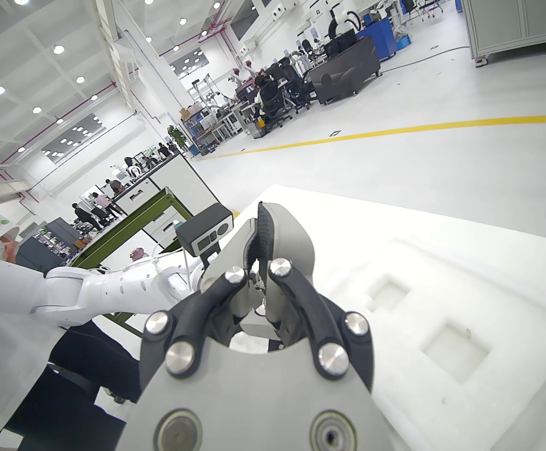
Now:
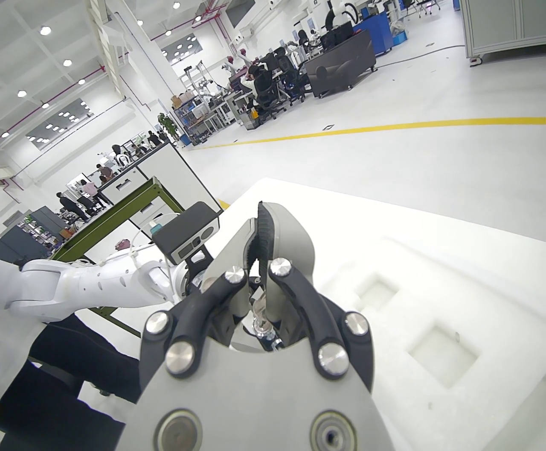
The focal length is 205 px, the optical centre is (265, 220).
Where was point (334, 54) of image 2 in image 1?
[338, 61]
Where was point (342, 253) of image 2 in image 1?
[352, 256]
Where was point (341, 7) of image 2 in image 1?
[343, 15]
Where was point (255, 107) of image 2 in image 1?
[262, 116]
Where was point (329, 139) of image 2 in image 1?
[336, 145]
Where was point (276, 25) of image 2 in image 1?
[279, 36]
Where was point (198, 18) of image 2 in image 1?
[204, 32]
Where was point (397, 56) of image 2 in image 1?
[402, 60]
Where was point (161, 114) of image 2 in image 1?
[170, 126]
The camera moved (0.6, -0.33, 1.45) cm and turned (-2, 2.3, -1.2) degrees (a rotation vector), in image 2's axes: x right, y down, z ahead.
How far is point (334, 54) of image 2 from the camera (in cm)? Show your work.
In image 1: (338, 61)
Lens distortion: too large to triangulate
Estimated depth ≈ 309.9 cm
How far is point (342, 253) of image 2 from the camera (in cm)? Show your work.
In image 1: (352, 256)
Lens distortion: small
Without the rotation = (352, 256) rotated by (2, -2.3, 1.2) degrees = (341, 250)
Shift in y = 250 - 253 = -3 px, too small to triangulate
Estimated depth ≈ 37.7 cm
